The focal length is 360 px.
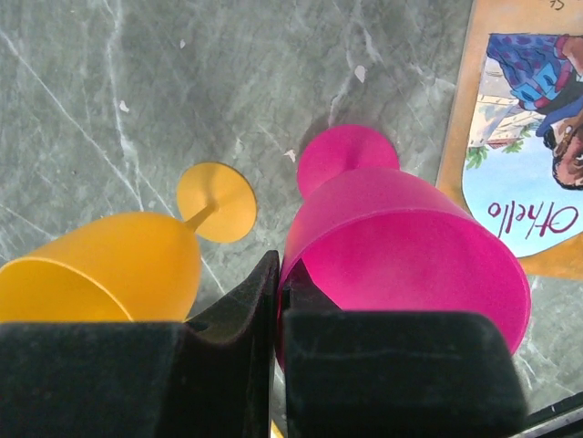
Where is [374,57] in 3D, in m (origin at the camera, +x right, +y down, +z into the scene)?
(0.051, -0.106, 0.239)

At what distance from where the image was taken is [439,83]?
0.773 feet

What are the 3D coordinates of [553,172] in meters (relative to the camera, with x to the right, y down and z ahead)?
(0.169, -0.029, 0.235)

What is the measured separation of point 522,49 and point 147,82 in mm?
263

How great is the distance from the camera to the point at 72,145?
32.3 centimetres

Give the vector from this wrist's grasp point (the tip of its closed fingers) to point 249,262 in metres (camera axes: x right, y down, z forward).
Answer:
(-0.042, 0.025, 0.179)

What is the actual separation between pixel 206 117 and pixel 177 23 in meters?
0.069

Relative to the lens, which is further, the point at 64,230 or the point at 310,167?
the point at 64,230

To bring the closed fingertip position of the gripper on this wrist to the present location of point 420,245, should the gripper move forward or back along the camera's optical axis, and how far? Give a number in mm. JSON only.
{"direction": "forward", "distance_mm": 20}

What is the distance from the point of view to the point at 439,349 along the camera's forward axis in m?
0.032

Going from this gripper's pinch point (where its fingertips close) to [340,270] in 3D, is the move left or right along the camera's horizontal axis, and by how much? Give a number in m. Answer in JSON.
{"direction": "right", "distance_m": 0.024}

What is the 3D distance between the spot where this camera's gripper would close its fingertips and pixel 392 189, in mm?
52

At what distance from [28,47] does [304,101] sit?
0.779ft

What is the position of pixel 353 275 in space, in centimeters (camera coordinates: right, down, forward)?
(2.8, 2.9, 18.0)

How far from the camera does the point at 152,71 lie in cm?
27.8

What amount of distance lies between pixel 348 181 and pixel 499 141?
5.91 inches

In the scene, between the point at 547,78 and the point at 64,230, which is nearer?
the point at 547,78

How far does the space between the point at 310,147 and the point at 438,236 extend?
13.4cm

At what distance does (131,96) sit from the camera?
290 millimetres

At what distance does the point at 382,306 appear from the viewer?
0.561ft

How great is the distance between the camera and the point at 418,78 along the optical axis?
237mm

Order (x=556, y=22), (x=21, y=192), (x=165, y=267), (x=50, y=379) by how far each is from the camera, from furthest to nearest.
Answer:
(x=21, y=192), (x=556, y=22), (x=165, y=267), (x=50, y=379)

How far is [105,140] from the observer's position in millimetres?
313

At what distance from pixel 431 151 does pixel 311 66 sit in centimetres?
10.4

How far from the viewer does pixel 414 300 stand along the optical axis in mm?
165

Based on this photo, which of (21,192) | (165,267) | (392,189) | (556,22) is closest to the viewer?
(392,189)
